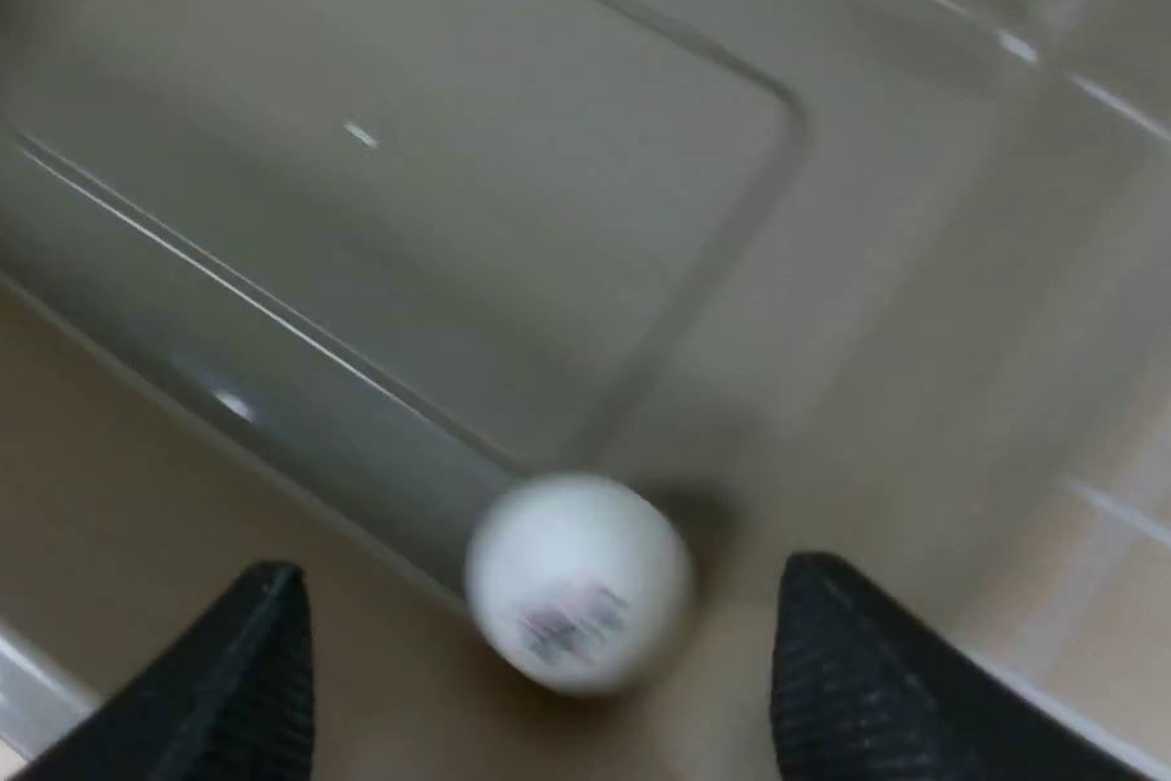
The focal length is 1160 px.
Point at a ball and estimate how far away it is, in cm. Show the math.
Position in the image: (580, 561)
Endpoints: (489, 510), (664, 650)
Span in pixels = sqrt((664 - 489)^2 + (650 - 510)^2) = 224 px
Physical span ≈ 4.3 cm
Depth = focal length * physical span / span in pixels = 1160 * 4.3 / 224 = 22.3 cm
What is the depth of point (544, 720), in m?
0.232
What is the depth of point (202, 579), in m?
0.213
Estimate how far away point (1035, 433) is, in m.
0.231
